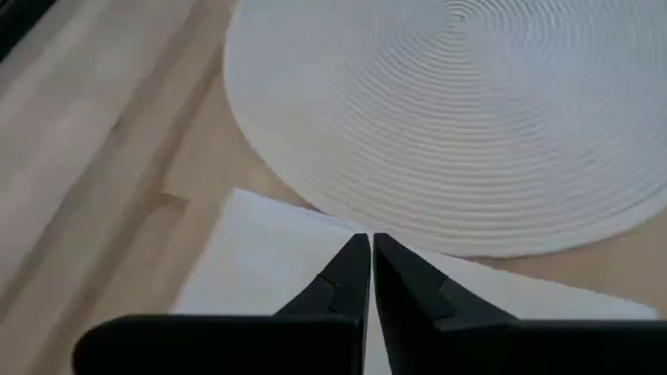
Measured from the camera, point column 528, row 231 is 8.0 in away.
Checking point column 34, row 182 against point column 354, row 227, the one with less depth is point column 354, row 227.
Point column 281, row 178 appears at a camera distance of 9.3 in.
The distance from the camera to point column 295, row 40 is 11.6 in.
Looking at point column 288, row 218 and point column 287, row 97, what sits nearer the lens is point column 288, row 218.
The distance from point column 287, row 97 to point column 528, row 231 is 7.4 in.
